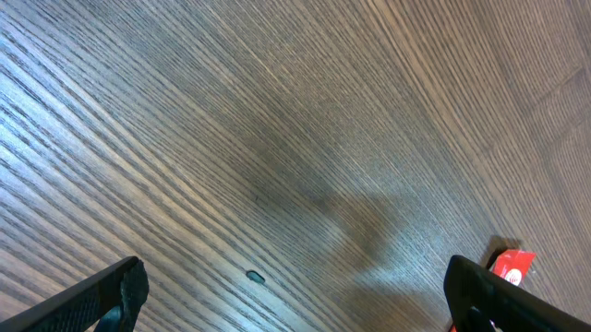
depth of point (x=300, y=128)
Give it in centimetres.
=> around 15.5 cm
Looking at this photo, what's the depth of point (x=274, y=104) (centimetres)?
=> around 14.7 cm
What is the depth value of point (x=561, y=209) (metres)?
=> around 0.229 m
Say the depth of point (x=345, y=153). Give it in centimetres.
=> around 16.6 cm
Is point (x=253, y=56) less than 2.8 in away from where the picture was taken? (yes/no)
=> no
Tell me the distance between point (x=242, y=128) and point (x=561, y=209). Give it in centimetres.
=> around 25.1 cm
